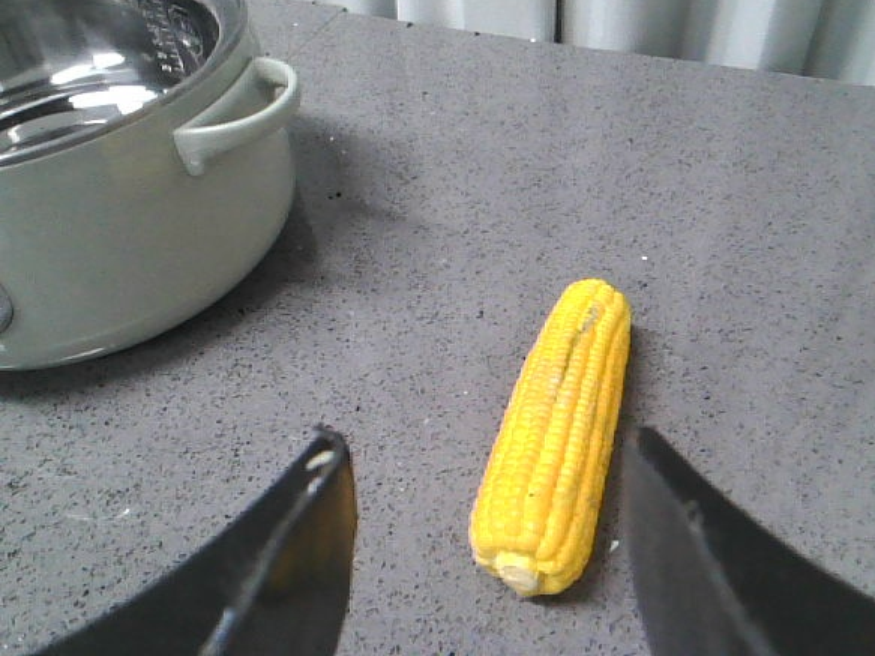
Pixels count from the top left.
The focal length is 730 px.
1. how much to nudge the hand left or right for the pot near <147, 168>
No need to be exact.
left: 15 centimeters
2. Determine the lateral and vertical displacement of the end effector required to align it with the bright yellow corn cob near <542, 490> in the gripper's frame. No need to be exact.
right: 2 centimeters / down: 10 centimeters
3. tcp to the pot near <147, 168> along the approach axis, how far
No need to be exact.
23 centimeters
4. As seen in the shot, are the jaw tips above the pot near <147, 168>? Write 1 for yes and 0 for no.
0
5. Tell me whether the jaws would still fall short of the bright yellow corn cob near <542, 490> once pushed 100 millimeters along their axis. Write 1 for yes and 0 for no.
1
